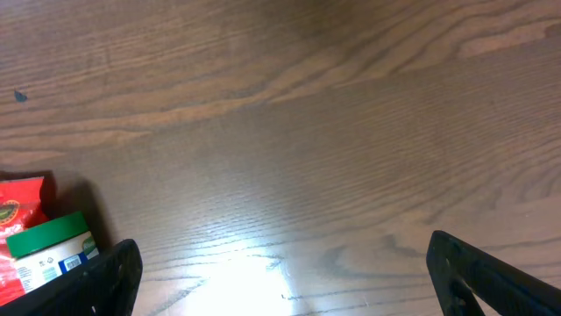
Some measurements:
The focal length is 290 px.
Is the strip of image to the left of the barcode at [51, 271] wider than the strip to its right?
No.

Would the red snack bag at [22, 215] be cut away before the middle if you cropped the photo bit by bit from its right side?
No.

